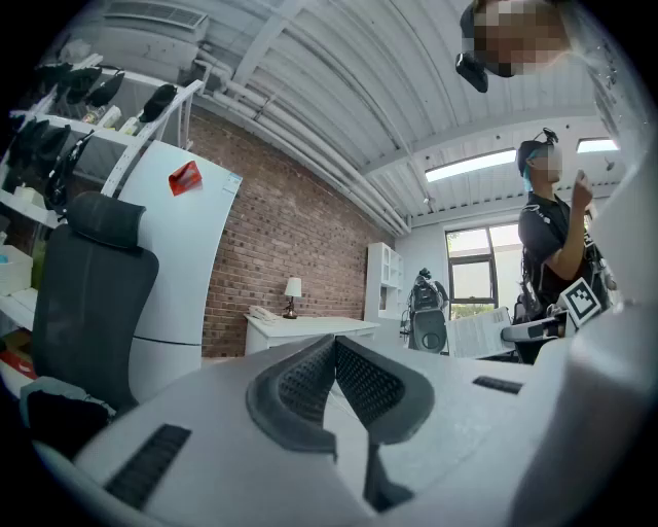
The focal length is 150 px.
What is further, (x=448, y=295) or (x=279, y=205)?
(x=448, y=295)

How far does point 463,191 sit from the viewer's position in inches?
83.04

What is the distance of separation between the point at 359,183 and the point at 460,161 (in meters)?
1.309

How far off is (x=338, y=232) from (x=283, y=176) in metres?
0.991

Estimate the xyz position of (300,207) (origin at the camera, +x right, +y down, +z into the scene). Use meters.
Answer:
(-0.328, -0.621, 1.665)

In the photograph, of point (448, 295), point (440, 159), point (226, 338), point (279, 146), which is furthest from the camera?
point (448, 295)

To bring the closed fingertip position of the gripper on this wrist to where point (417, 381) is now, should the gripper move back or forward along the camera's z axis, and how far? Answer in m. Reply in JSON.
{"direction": "back", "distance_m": 0.063}

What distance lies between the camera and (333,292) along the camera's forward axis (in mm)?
1925

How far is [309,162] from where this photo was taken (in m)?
1.590

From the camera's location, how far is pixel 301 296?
1594 millimetres

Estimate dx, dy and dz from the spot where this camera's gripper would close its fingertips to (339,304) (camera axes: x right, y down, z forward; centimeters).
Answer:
(12.0, 49.0, 187.9)

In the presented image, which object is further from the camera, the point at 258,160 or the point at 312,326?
the point at 258,160

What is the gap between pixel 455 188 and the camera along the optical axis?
2.095 m

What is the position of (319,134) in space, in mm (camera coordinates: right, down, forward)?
(-133, -1586, 1588)

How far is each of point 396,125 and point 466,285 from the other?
309.0 cm

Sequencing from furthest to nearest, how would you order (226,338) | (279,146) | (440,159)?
(440,159) > (279,146) > (226,338)

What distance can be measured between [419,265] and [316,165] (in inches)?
105.26

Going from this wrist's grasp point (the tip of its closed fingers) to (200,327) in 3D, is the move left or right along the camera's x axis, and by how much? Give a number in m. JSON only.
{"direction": "left", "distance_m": 0.552}

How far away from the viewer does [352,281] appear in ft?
7.219

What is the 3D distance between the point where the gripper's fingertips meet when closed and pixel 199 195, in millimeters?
803

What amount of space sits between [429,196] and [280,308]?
254.7 centimetres

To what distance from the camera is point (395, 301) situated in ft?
8.451

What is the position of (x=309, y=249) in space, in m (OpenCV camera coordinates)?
(-0.225, -0.148, 1.721)

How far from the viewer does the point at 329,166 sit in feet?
5.477

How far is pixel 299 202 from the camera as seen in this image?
5.442 ft

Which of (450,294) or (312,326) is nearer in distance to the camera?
(312,326)

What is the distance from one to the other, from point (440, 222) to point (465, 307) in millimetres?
1804
